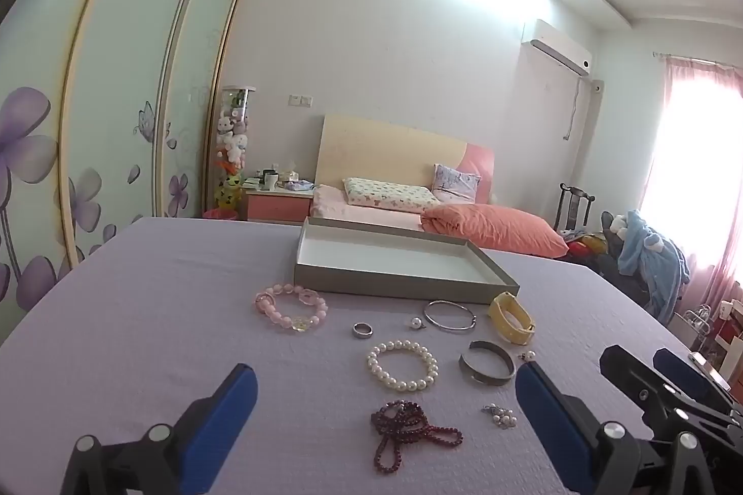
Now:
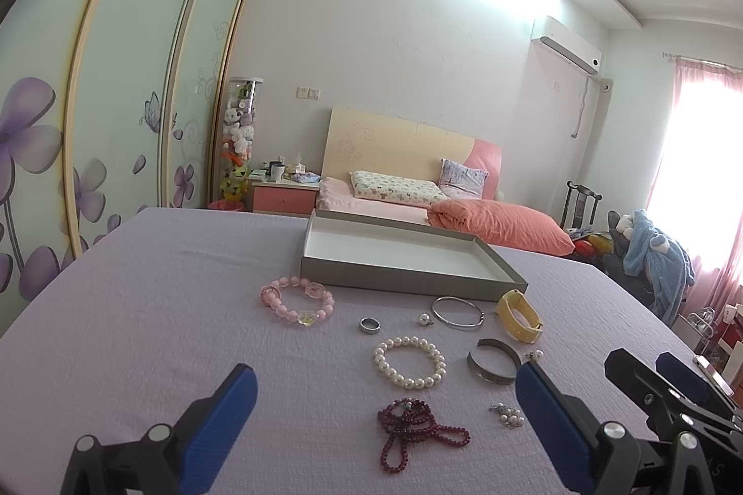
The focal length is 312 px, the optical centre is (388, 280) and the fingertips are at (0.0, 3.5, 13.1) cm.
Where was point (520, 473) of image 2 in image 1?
[514, 471]
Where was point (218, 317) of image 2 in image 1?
[213, 324]
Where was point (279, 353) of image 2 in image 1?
[273, 357]
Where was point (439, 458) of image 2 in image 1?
[432, 458]
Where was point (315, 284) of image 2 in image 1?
[308, 291]
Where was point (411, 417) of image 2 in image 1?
[404, 418]
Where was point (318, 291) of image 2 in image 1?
[312, 298]
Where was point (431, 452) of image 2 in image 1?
[424, 452]
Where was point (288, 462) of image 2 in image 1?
[283, 463]
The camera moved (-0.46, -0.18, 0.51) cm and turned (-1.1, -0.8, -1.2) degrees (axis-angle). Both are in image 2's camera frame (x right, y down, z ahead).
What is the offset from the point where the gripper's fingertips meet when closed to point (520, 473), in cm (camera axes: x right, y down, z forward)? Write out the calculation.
In image 1: (514, 471)
Lens distortion: too large to triangulate
Depth by eye ~ 19.3 cm
Right of the camera ~ 10.4 cm
Down from the camera ~ 15.1 cm
From the fingertips = (right, down, depth) - fingertips = (10.4, 15.1, 19.3) - (0.0, 3.5, 13.1) = (10.4, 11.6, 6.2) cm
Would closing now pinch that exact spot? no
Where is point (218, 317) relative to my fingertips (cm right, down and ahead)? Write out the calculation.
In image 1: (213, 324)
Lens distortion: too large to triangulate
Depth by eye ~ 28.2 cm
Right of the camera ~ -17.3 cm
Down from the camera ~ 3.7 cm
From the fingertips = (right, down, depth) - fingertips = (-17.3, 3.7, 28.2) - (0.0, 3.5, 13.1) = (-17.3, 0.2, 15.1) cm
Would closing now pinch that exact spot? no
